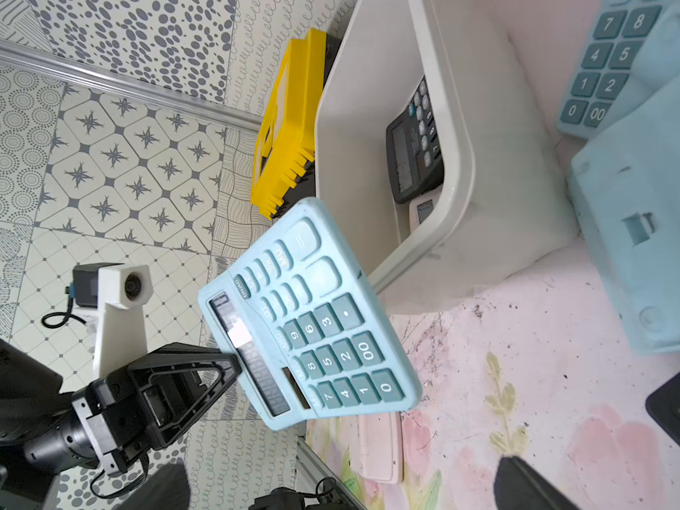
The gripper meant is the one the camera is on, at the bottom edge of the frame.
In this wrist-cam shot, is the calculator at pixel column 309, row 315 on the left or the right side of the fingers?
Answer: left
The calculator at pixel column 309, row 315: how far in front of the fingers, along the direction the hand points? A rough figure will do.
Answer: around 101 mm
